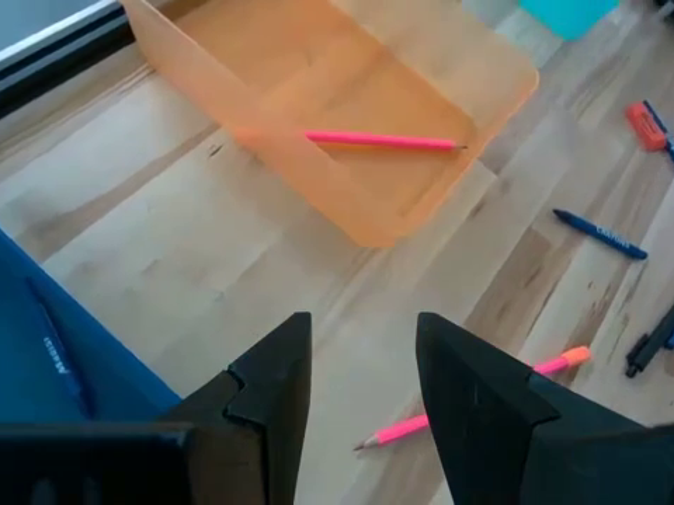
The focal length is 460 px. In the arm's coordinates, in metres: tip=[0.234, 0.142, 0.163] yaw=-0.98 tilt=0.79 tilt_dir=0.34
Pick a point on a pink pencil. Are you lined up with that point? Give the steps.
Pink pencil: at (577, 355)
Spot straight below the gripper: (276, 407)
Error right in the image ≈ 0.216 m
Error up in the image ≈ 0.038 m
Image right, in the arm's axes = (cos(yaw), sin(yaw)) = (cos(-0.98), sin(-0.98)) = (0.557, -0.830)
Image up, in the arm's axes = (-sin(yaw), cos(yaw)) = (0.830, 0.557)
Move = error right × image right + error up × image up = 0.216 × (0.557, -0.830) + 0.038 × (0.830, 0.557) = (0.152, -0.158) m
Goal = tip + move = (0.234, 0.142) + (0.152, -0.158) = (0.386, -0.016) m
Distance to move = √(0.152² + (-0.158)²) = 0.219 m
Lined up (within 0.02 m)? 0.219 ≥ 0.02, so no
